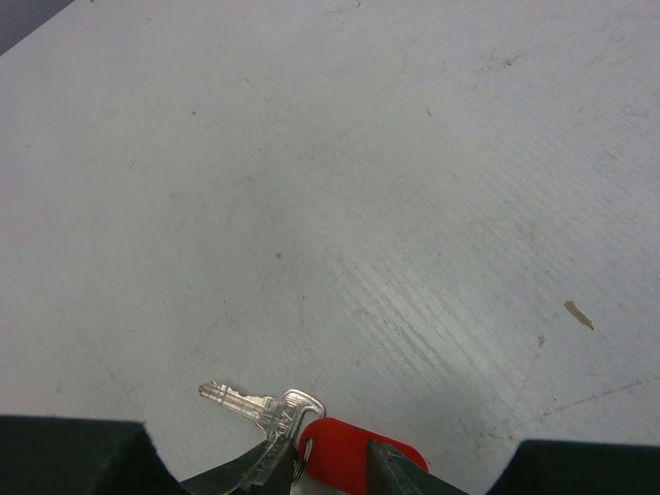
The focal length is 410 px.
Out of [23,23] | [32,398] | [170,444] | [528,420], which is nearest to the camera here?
[528,420]

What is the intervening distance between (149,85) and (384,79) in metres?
0.141

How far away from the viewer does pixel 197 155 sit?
20.9 cm

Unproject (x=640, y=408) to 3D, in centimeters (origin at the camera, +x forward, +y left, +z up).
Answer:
(12.5, -9.7, -5.1)

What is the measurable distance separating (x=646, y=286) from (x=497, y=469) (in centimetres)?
7.9

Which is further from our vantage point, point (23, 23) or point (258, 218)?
point (23, 23)

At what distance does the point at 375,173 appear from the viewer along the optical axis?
17.7cm

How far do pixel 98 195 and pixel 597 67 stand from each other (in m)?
0.246

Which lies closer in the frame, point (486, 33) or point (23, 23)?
point (486, 33)

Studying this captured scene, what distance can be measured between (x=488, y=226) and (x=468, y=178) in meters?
0.022

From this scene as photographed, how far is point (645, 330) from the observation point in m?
0.131

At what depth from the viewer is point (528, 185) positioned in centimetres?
15.6

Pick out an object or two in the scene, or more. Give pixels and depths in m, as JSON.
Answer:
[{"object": "key", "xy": [263, 407], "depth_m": 0.157}, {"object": "table", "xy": [413, 155], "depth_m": 0.174}]

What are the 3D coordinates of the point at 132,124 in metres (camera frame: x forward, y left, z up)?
(0.230, 0.112, 0.070)

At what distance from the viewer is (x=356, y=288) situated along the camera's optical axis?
6.40 inches

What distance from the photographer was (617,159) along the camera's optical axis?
15.0 cm

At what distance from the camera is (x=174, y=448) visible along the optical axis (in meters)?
0.162

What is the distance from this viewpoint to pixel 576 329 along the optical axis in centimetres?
13.7
